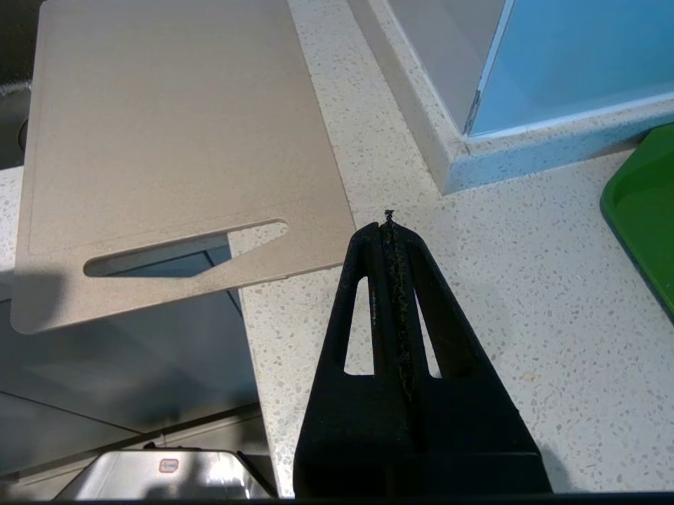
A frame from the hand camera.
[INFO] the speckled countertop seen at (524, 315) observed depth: 30.4 cm.
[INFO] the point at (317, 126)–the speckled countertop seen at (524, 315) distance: 22.7 cm.
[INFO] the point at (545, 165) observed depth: 35.6 cm.
